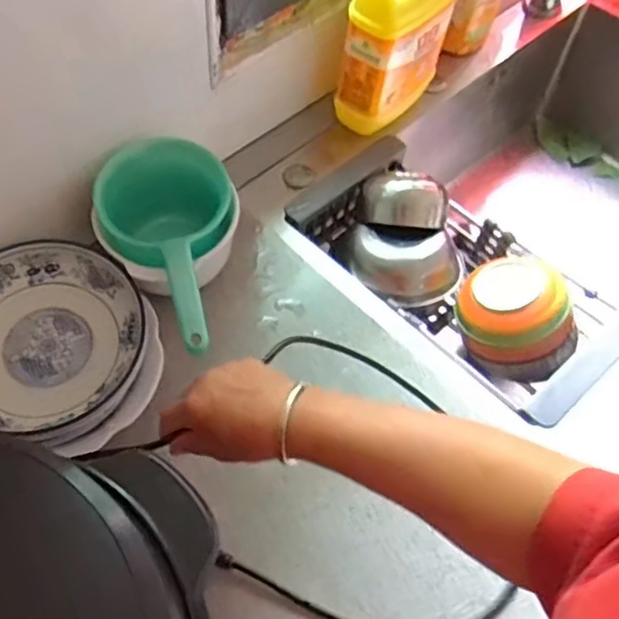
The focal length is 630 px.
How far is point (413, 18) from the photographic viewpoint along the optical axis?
713mm

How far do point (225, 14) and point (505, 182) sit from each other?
2.168 feet

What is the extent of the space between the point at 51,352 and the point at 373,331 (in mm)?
327

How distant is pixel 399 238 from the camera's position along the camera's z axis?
0.766 meters

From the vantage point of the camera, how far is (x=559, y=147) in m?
1.100

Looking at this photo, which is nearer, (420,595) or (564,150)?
(420,595)

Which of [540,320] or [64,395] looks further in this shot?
[540,320]

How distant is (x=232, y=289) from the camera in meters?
0.683

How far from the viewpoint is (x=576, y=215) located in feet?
3.707

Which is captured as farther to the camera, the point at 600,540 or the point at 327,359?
the point at 327,359

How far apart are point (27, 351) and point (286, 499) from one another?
28.3cm

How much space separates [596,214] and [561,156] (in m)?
0.110

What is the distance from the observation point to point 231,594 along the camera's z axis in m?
0.526

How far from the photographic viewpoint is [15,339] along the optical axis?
58.4 centimetres

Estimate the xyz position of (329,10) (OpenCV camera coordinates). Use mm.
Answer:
(21, -364, 788)

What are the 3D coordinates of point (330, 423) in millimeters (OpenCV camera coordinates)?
(13, 76, 423)

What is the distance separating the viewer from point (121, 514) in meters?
0.331

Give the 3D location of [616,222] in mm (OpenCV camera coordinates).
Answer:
(489, -139, 1098)

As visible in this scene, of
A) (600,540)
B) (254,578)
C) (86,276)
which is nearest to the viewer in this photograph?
(600,540)

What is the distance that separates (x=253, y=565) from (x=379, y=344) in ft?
0.830

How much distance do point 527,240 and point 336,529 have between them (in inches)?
31.03

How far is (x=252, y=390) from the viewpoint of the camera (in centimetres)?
44.9

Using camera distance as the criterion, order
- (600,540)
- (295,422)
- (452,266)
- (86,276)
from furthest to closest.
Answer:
1. (452,266)
2. (86,276)
3. (295,422)
4. (600,540)
